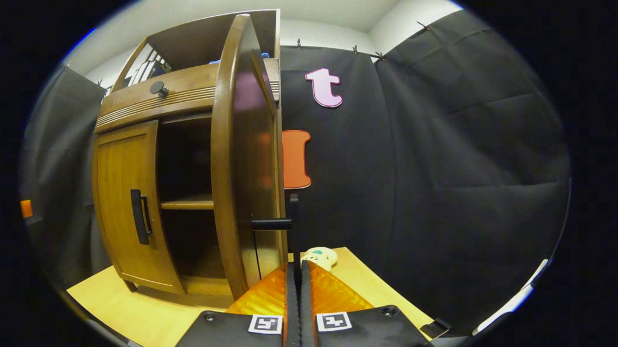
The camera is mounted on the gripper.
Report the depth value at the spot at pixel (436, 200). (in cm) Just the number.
75.9
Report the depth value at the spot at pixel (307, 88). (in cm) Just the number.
101.1
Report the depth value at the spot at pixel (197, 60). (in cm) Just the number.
68.8
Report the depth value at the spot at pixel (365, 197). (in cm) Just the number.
103.9
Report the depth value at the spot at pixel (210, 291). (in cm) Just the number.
36.1
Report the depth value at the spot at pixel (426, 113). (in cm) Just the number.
79.4
